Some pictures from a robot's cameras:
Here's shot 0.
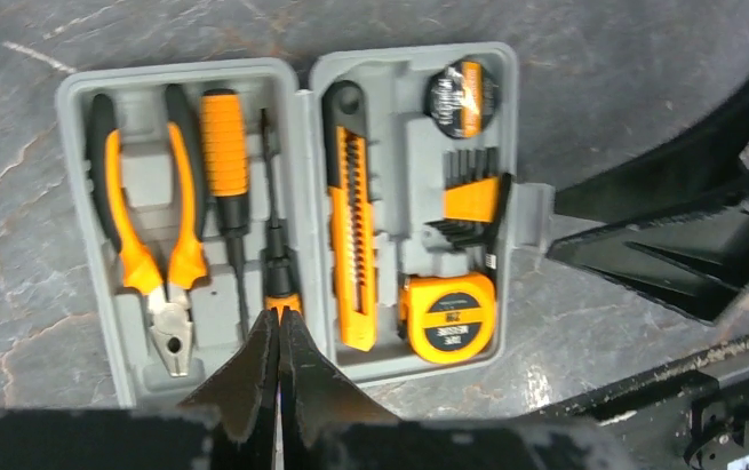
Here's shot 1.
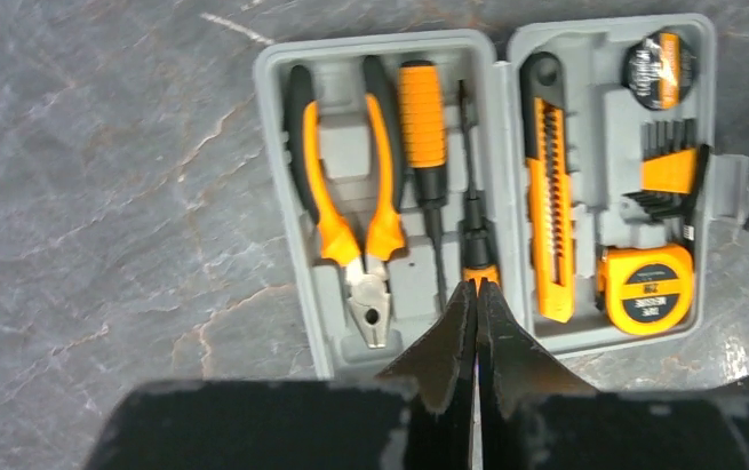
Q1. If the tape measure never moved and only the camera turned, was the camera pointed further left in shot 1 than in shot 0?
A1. yes

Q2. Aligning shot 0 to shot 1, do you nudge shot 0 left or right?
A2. right

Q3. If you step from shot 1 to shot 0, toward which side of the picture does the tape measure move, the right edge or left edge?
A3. left edge

